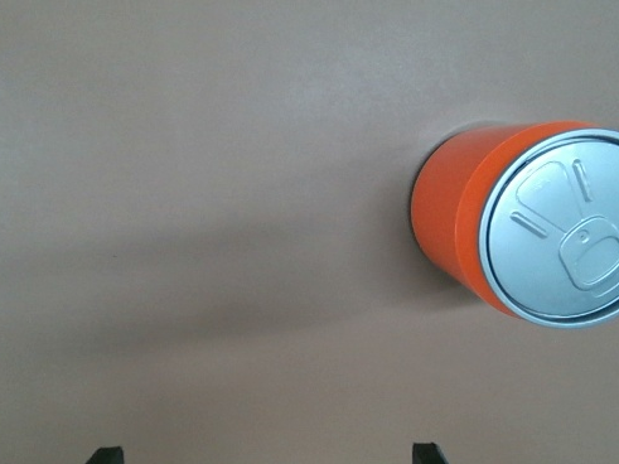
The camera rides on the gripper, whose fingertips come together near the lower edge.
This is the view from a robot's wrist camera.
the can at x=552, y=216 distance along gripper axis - 23.3 cm
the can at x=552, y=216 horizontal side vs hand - right
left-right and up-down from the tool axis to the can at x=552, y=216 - 21.4 cm right / 8.0 cm up
